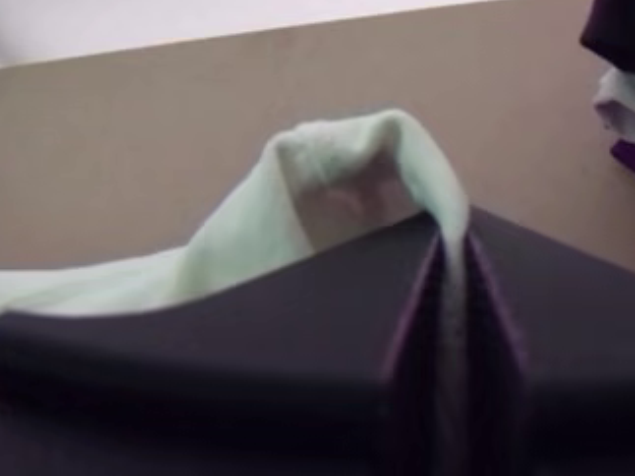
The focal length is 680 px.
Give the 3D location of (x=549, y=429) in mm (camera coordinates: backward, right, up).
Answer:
(-41, 14, -13)

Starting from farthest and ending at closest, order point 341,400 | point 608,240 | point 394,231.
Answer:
point 608,240 > point 394,231 > point 341,400

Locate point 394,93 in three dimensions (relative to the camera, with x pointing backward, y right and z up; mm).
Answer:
(-445, 51, 97)

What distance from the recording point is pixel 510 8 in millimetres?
435

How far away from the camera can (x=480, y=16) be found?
1.452ft

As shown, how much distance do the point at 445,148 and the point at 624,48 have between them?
15.3 centimetres

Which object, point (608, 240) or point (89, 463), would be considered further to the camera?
point (608, 240)

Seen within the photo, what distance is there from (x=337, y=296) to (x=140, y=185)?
1.500 feet

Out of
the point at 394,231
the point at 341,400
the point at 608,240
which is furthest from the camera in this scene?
the point at 608,240

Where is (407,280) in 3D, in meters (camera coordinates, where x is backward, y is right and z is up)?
(-0.072, 0.009, -0.005)

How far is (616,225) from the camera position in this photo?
1.119 feet

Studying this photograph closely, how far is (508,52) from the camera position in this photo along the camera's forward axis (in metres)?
0.420

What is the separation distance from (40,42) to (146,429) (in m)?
0.790

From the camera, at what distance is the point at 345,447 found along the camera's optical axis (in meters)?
0.044

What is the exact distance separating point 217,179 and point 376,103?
124 mm

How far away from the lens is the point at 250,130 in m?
0.482

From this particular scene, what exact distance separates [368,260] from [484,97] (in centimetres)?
35.8

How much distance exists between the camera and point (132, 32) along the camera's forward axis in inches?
26.70

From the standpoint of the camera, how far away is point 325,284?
72 mm

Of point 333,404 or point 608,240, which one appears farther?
point 608,240

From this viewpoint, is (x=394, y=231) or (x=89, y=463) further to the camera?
(x=394, y=231)

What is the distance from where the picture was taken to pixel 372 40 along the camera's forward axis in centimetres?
47.3

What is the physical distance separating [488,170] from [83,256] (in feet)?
0.991
